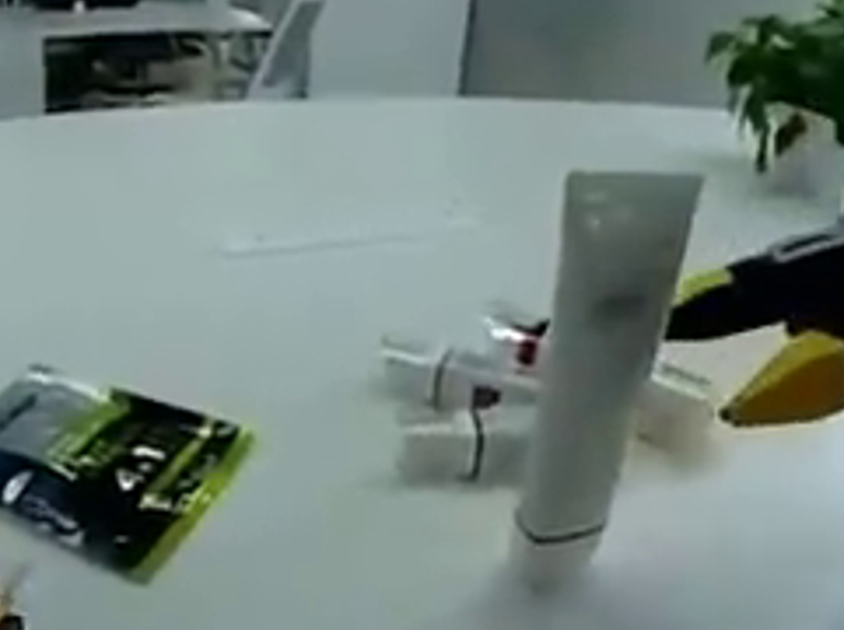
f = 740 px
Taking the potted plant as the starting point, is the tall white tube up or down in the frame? down
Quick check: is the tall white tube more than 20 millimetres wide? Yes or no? Yes
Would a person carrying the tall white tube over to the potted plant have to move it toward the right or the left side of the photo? right
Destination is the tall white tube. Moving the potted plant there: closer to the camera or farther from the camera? closer
